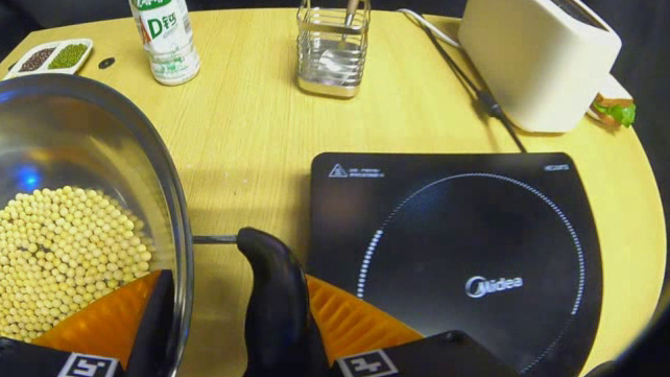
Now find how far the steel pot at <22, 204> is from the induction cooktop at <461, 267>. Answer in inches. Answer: 12.4
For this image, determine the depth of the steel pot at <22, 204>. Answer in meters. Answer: 0.161
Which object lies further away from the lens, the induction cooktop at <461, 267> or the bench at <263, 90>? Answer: bench
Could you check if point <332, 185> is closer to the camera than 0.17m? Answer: no
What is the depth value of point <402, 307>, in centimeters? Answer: 21.2
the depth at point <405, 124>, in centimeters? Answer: 37.0
